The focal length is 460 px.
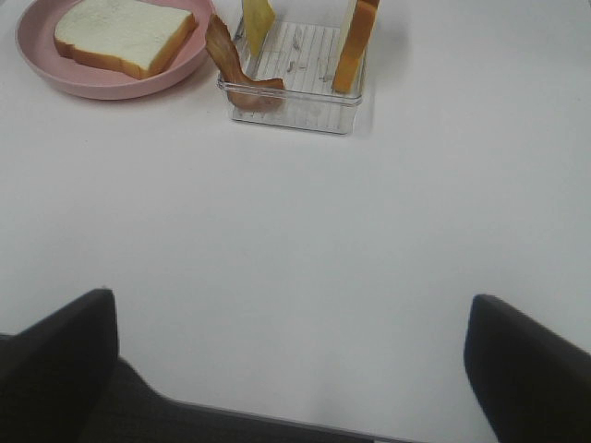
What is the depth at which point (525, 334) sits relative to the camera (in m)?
0.097

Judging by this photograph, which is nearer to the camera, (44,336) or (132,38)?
(44,336)

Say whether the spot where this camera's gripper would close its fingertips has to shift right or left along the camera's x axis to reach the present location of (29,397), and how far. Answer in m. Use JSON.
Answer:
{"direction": "left", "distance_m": 0.047}

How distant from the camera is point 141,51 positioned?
1.538 feet

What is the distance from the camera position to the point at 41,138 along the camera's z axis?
43.4cm

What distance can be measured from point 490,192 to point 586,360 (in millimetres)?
346

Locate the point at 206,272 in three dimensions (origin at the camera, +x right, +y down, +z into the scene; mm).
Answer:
(-70, 53, 360)

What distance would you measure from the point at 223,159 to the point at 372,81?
0.185 m

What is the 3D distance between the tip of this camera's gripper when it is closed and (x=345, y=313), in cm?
23.2

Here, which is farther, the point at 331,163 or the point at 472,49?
the point at 472,49

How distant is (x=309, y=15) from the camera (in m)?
0.558

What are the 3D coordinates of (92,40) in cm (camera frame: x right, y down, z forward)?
(-20.8, -16.9, 47.7)

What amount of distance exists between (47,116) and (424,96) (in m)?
0.375

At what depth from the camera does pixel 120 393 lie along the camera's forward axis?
0.309m

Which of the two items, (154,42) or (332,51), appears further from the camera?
(332,51)

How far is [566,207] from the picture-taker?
403 mm

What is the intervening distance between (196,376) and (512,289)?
24.3 cm

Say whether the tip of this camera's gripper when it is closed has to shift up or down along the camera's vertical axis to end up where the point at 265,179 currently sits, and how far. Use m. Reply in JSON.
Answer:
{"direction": "up", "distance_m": 0.054}

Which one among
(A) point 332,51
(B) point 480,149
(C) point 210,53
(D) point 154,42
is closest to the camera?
(C) point 210,53

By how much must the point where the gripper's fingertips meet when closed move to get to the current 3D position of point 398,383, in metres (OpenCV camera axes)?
(0.069, 0.090, 0.196)

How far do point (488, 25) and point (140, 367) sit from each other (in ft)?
1.707

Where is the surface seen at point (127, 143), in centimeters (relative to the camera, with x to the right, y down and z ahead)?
(-15.7, -5.8, 43.4)

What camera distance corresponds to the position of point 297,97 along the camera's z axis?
0.409 m

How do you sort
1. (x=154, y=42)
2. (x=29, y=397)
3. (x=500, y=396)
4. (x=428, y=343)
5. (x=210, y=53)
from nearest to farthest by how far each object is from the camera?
(x=29, y=397), (x=500, y=396), (x=428, y=343), (x=210, y=53), (x=154, y=42)

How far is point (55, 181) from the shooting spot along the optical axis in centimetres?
40.7

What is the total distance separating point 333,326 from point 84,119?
0.309 metres

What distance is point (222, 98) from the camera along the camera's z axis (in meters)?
0.472
